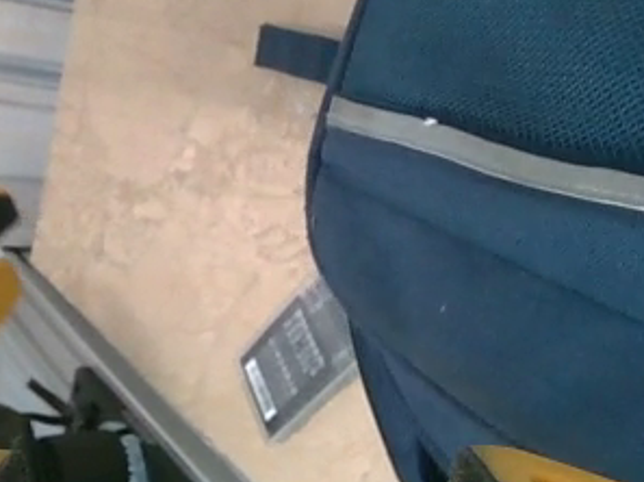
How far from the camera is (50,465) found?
1.719 feet

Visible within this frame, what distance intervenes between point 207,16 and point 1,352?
1.453 ft

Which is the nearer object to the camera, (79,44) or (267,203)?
(267,203)

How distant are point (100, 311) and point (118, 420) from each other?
96mm

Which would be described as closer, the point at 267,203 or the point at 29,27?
the point at 267,203

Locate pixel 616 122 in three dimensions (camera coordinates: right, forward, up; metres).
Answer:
(0.068, 0.201, 0.028)

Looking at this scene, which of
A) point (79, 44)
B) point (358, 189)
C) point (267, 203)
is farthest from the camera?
point (79, 44)

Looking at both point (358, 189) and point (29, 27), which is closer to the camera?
point (358, 189)

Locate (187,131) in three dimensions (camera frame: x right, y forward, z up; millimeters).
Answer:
(-90, 559, 73)

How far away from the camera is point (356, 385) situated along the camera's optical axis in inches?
16.88

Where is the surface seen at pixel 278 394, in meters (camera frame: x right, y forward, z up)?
(-0.025, 0.471, -0.083)

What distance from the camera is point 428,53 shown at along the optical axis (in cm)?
25.4

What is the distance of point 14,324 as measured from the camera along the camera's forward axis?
31.04 inches

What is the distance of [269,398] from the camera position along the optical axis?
1.573ft

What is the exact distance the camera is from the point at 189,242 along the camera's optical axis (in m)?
0.553

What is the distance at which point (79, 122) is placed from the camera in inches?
27.27

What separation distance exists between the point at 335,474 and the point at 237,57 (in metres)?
0.249

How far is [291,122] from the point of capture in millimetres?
474

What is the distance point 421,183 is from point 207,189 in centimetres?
31.0

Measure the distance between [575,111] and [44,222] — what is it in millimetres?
619

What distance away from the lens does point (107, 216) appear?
0.648 meters

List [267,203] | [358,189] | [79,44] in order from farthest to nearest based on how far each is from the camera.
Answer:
[79,44] → [267,203] → [358,189]

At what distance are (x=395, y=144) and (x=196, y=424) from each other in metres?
0.337
